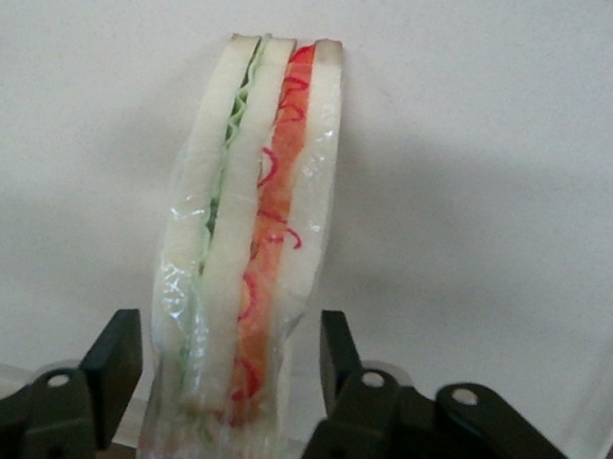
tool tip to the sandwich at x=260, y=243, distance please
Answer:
0.041 meters in a straight line.
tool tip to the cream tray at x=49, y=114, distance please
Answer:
0.125 meters in a straight line.
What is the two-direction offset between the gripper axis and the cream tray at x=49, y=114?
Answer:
Go 0.083 meters left and 0.068 meters up.
